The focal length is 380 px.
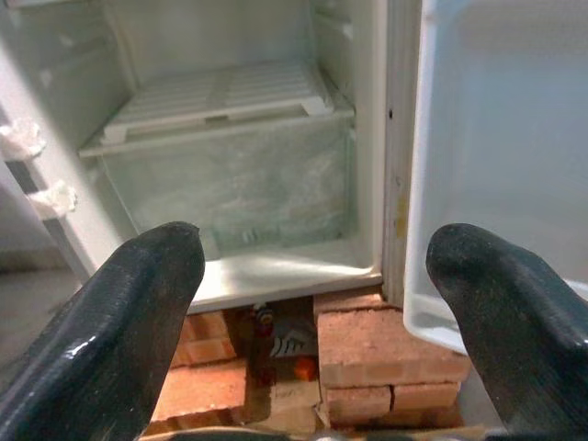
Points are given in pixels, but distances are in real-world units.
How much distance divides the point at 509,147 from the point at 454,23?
10.5cm

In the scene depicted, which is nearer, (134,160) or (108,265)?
(108,265)

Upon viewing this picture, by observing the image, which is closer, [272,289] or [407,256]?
[407,256]

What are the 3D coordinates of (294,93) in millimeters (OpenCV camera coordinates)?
(-1, -173, 520)

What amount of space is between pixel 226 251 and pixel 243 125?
0.225 meters

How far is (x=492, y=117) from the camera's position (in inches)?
11.15

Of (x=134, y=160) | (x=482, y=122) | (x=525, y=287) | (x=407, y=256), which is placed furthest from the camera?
(x=134, y=160)

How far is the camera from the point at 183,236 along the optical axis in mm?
89

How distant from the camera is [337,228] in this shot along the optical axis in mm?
627

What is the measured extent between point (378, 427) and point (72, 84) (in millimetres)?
678

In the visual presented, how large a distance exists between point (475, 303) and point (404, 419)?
1.929ft

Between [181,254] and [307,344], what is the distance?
0.717 m

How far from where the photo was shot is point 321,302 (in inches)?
23.39

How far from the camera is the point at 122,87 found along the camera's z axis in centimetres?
64.6

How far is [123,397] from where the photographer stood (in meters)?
0.062

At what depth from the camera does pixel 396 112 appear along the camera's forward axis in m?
0.379

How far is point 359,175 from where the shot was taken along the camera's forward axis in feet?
1.791

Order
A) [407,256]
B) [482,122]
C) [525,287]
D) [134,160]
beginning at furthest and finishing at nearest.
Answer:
1. [134,160]
2. [407,256]
3. [482,122]
4. [525,287]

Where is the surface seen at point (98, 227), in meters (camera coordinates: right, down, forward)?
(-0.277, 0.014, 0.524)

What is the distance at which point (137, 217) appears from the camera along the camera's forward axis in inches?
22.28

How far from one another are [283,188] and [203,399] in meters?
0.381

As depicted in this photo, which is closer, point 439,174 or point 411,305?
point 439,174

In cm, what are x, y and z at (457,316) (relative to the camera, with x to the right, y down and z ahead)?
(4.1, 2.5, 9.3)
